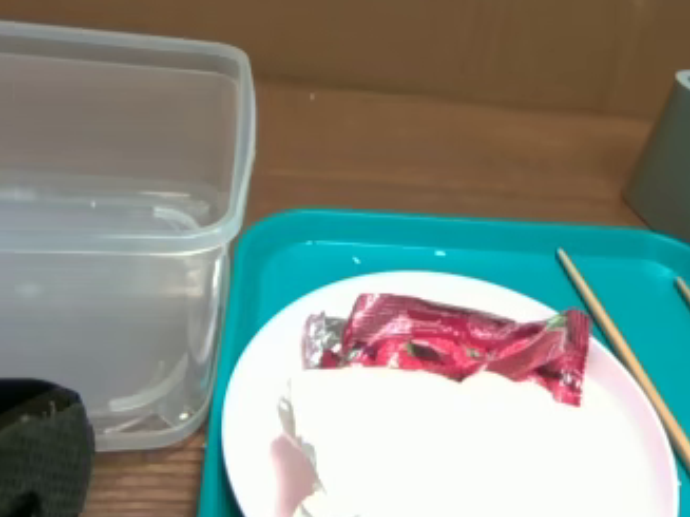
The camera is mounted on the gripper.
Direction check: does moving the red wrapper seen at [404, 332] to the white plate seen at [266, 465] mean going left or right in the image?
Left.
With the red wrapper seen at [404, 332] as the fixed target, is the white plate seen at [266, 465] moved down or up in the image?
Up.
